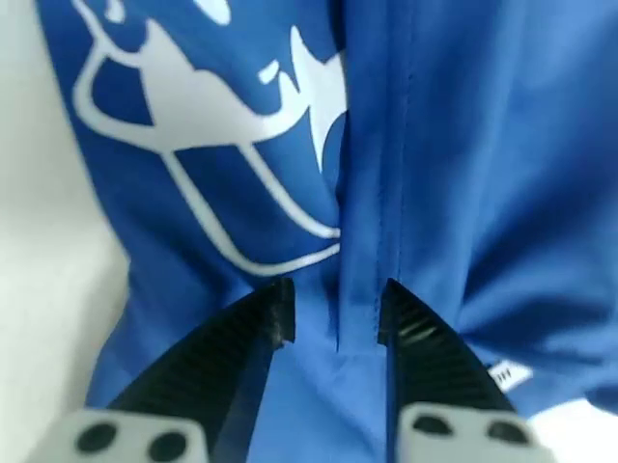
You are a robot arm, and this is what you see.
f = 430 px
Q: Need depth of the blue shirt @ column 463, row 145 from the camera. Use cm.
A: 13.1 centimeters
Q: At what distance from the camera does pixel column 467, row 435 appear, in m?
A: 0.073 meters
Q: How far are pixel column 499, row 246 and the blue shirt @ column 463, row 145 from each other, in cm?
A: 4.2 centimeters
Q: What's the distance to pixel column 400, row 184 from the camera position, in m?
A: 0.136 meters
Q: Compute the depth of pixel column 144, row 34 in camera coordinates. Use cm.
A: 11.0 centimeters
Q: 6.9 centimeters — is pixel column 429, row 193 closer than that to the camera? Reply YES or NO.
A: NO
